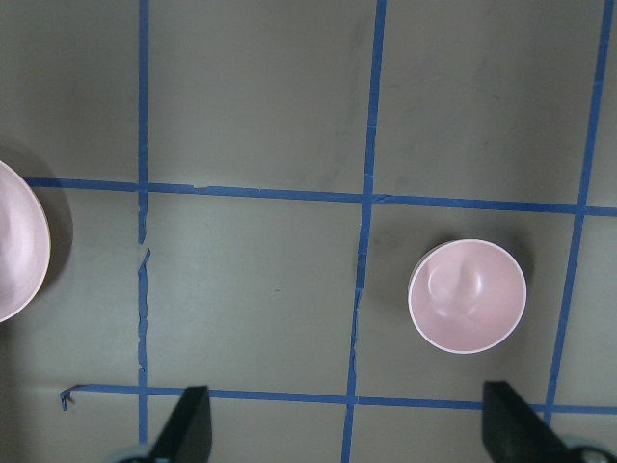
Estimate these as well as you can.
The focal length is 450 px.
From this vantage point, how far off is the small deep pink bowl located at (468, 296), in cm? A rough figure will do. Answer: 49 cm
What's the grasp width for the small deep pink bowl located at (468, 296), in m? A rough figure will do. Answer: 0.12 m
